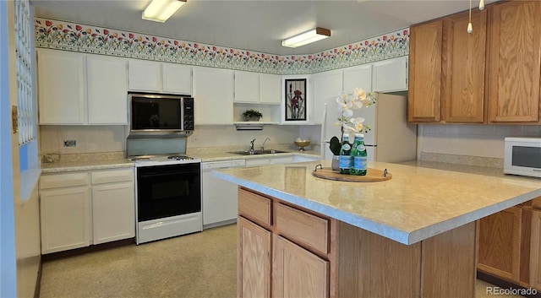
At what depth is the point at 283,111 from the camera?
16.3 feet

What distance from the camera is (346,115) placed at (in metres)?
1.96

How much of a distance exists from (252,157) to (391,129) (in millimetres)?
1783

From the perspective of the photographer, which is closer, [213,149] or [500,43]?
[500,43]

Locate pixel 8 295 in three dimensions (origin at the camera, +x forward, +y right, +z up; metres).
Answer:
(1.42, -1.16, -0.65)

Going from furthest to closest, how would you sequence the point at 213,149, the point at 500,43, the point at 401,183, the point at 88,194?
the point at 213,149, the point at 88,194, the point at 500,43, the point at 401,183

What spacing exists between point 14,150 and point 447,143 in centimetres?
374

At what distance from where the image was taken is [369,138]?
3465 mm

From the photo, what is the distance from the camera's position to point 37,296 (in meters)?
2.44

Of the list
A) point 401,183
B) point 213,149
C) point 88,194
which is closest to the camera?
point 401,183

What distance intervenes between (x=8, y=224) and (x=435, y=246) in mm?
2025

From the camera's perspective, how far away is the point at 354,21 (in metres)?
3.36

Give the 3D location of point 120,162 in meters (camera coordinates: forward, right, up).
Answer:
(3.53, -1.65, -0.15)

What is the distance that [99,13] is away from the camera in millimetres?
3111

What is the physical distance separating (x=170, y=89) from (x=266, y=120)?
5.55 feet

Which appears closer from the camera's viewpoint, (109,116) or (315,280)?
(315,280)

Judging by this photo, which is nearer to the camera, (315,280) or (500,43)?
(315,280)

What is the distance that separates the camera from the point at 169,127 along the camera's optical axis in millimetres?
3908

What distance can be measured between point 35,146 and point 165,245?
1623 millimetres

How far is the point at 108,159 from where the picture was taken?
3.78m

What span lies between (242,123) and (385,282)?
3.47 metres

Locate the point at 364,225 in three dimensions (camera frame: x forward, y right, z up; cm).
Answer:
(114, 34, -27)

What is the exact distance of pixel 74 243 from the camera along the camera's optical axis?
3.24m
